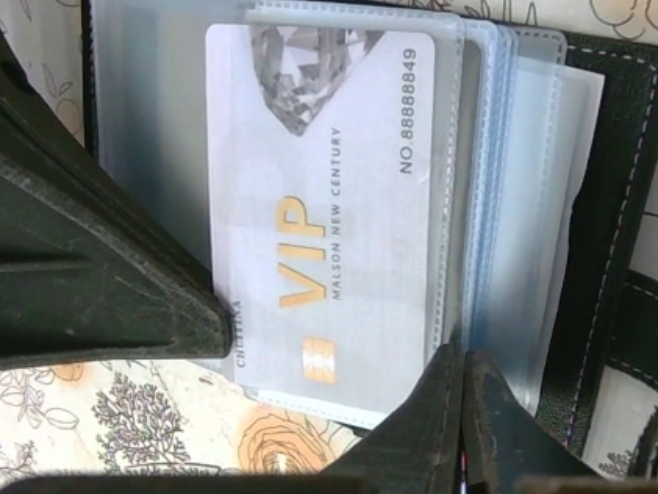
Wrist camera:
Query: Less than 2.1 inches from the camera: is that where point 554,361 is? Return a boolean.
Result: false
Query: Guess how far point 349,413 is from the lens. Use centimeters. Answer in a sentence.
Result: In camera coordinates, point 349,413 has a depth of 16.3 centimeters.
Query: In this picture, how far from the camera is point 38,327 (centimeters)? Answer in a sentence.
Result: From where the picture was taken, point 38,327 is about 17.6 centimeters away.
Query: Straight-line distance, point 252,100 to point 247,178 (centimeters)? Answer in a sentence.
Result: The distance of point 252,100 from point 247,178 is about 1.7 centimeters.
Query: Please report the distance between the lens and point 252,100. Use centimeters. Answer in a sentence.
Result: Along the camera's viewing axis, point 252,100 is 15.3 centimeters out.
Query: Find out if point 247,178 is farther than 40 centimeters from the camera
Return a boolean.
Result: false
